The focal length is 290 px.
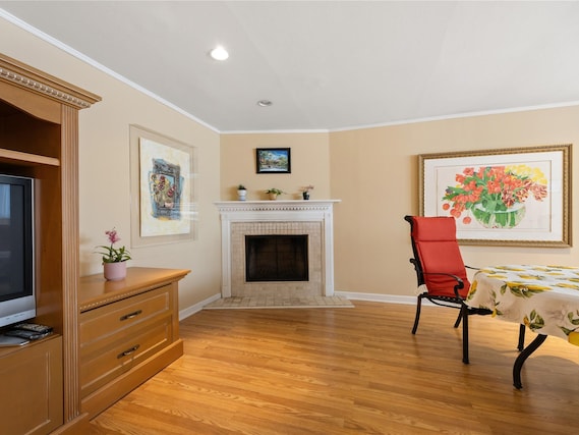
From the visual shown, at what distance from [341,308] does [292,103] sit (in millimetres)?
2527

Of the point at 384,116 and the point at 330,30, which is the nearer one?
the point at 330,30

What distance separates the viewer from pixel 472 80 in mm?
2841

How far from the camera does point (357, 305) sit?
3.81 metres

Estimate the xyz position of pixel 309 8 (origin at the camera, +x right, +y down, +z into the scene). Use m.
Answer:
(0.12, -1.29, 1.80)

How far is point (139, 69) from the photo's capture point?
7.91 feet

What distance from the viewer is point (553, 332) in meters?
1.64

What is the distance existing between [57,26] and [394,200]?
375 cm

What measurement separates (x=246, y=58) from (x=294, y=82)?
59 cm

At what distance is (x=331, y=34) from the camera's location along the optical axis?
2.05m

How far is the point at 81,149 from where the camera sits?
2.16 metres

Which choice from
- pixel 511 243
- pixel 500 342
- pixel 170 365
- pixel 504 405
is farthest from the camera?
pixel 511 243

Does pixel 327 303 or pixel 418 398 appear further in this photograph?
pixel 327 303

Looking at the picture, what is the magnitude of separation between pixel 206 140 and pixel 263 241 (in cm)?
163

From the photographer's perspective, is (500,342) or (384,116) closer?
(500,342)

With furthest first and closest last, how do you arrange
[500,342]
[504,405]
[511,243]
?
[511,243] → [500,342] → [504,405]

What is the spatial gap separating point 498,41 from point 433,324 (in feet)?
8.49

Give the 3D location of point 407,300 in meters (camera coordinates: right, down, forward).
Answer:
(1.54, 1.08, 3.89)

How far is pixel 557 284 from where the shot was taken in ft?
6.13

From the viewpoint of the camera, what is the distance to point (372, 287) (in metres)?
4.03

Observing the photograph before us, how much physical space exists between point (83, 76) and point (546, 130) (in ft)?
15.5

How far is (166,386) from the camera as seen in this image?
1.93 meters

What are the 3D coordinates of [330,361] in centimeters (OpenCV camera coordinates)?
(32, 113, 231)
